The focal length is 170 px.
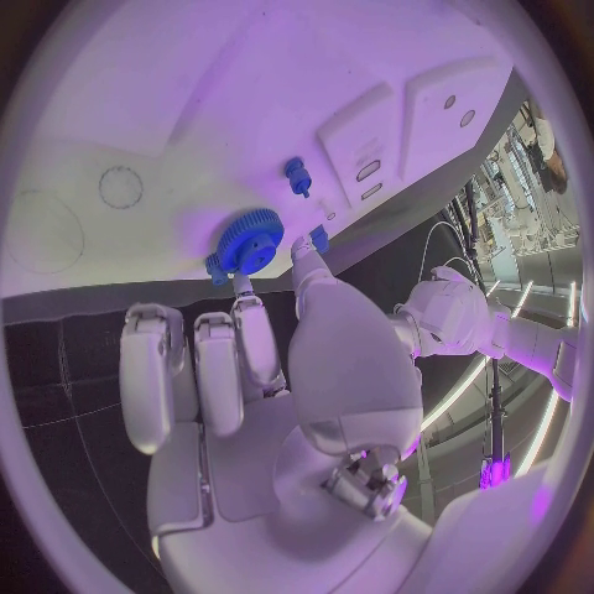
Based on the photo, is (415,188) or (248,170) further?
(415,188)

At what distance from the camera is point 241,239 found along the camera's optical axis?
0.406ft

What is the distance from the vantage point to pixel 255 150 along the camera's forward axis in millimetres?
78

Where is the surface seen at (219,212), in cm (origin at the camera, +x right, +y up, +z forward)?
(-5.1, 4.8, 10.8)

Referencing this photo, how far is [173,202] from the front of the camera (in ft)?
0.258

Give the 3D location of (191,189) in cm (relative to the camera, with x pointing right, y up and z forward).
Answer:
(-5.8, 4.9, 7.9)

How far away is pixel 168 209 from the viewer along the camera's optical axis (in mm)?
81

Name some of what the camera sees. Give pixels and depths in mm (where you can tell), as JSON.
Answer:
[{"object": "small blue peg", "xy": [297, 177], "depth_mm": 96}, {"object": "white board", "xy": [149, 111]}, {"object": "gear", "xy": [248, 243], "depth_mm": 127}]

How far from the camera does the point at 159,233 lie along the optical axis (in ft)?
0.297

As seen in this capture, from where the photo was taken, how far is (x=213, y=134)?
0.190 ft

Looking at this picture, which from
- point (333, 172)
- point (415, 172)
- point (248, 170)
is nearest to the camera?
point (248, 170)

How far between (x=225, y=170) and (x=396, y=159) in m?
0.147

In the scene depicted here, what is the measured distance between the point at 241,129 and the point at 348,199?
0.426ft

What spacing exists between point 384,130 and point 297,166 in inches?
2.63

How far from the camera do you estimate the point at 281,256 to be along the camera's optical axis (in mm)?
239

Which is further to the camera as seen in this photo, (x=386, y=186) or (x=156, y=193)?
(x=386, y=186)

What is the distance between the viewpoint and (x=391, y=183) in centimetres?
15.8

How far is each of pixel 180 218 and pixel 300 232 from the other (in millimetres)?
136
